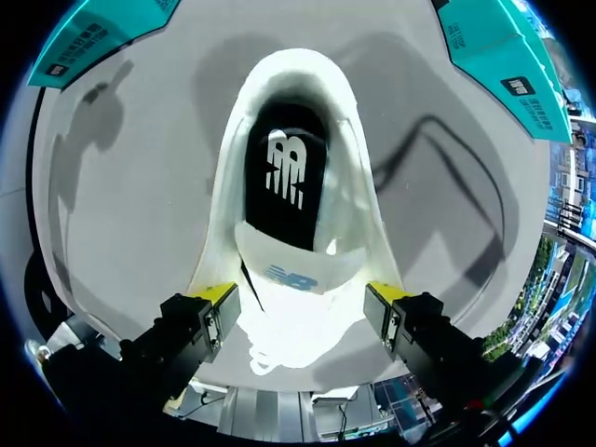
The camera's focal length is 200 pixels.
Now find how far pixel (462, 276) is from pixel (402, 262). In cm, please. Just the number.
15.2

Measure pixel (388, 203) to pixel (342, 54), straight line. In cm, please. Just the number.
17.1

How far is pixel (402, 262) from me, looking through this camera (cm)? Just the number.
21.8

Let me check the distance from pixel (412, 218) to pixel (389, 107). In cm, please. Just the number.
12.7

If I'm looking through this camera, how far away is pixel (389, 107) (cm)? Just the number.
17.3

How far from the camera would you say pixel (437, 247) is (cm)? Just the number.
21.8

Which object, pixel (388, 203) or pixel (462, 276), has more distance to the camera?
pixel (462, 276)

